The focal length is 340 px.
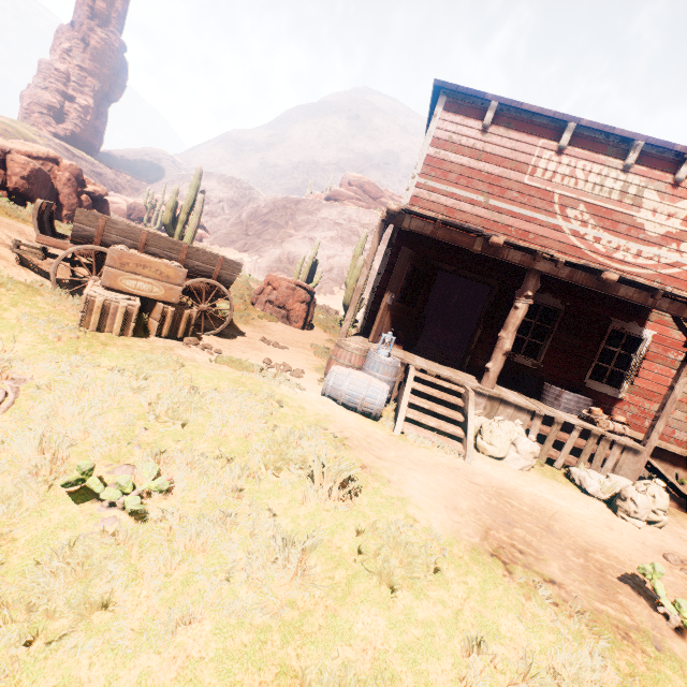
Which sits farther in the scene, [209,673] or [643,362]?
[643,362]

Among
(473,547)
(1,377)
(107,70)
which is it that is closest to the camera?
(473,547)

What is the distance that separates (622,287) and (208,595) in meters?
7.51

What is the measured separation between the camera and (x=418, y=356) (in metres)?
8.11

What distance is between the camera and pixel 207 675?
2.00m

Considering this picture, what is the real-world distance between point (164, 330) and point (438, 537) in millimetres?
4947

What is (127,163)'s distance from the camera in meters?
66.5

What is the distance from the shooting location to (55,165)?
11672mm

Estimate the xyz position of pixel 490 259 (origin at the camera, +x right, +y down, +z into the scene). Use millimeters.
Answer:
(3566, -2051, 8359)

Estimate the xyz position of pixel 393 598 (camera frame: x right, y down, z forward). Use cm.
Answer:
(38, 194, 262)

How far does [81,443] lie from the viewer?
10.5ft

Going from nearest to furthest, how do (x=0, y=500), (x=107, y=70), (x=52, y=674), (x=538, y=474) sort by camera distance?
(x=52, y=674)
(x=0, y=500)
(x=538, y=474)
(x=107, y=70)

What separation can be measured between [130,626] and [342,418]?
335 centimetres

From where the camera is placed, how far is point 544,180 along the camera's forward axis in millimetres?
8031

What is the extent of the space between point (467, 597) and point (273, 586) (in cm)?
159

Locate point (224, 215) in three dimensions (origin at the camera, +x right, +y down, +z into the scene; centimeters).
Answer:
(-2106, -2278, 6100)

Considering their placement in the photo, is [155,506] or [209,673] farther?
[155,506]

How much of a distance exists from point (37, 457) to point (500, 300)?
869 cm

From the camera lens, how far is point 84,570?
2281 mm

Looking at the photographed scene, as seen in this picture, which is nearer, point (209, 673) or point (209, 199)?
point (209, 673)

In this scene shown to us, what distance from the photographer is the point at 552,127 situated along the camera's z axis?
25.9 feet

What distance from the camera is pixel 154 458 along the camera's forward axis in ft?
10.4

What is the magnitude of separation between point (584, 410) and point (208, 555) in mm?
7503
